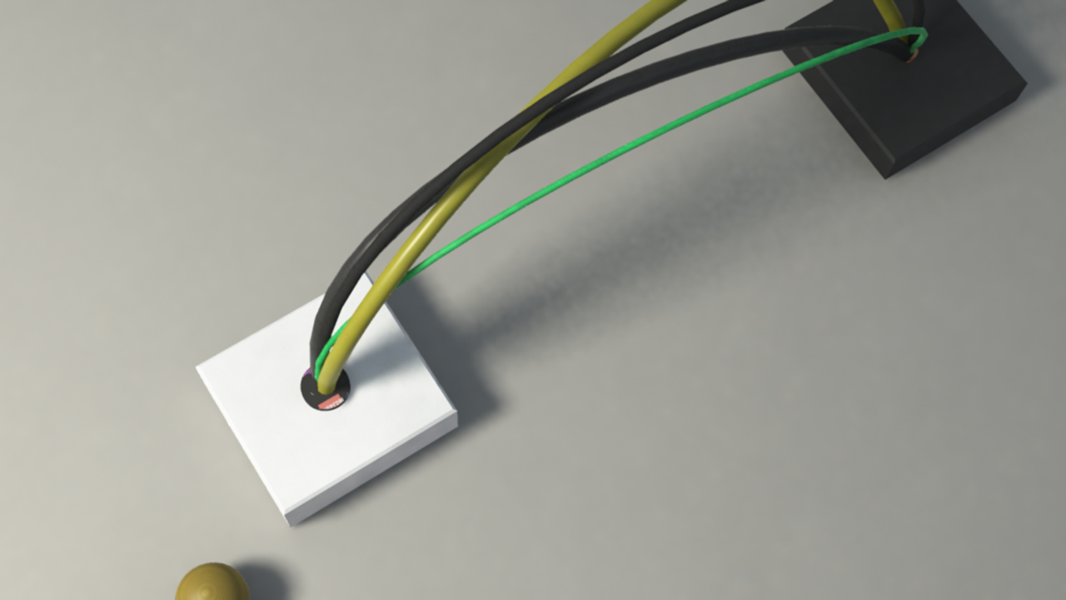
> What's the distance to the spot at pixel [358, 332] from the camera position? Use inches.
32.8
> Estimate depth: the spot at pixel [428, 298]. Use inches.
38.4
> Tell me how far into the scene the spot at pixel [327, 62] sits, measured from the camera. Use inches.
40.8
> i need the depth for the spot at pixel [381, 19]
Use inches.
41.4
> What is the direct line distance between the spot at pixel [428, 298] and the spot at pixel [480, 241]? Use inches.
2.1
